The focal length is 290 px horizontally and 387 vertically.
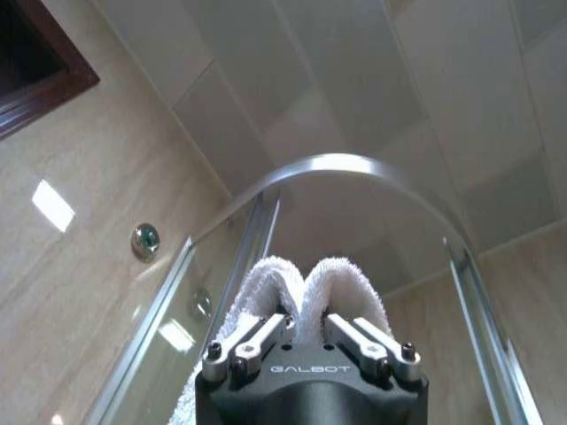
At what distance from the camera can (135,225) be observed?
99.3 cm

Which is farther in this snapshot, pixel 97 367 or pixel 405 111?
pixel 405 111

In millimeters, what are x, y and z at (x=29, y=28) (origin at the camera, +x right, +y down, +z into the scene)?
(-831, -462, 936)

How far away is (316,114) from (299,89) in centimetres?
10.0

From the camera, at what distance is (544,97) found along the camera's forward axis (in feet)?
3.119

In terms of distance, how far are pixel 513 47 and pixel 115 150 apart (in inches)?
53.10

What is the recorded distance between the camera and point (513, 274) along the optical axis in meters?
1.130

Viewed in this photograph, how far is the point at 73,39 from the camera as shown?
103.5 centimetres

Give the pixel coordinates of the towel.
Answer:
[310,282]

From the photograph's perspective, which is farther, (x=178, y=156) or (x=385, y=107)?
(x=178, y=156)

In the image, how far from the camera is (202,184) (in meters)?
1.312

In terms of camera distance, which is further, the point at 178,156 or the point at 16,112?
the point at 178,156

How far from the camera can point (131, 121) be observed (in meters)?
1.120

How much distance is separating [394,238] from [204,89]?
959mm

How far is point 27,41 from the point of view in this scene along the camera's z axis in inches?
37.05

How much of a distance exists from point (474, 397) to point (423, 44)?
36.62 inches

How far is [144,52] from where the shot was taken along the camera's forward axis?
47.19 inches

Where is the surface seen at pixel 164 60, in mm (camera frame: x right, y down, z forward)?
(-507, -493, 1196)
